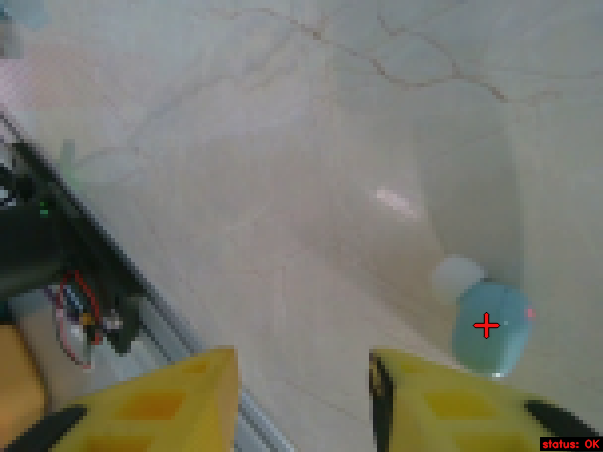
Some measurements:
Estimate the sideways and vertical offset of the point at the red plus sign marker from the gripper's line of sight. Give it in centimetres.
3.9 to the right, then 1.8 up
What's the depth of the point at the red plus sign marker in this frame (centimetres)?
7.9
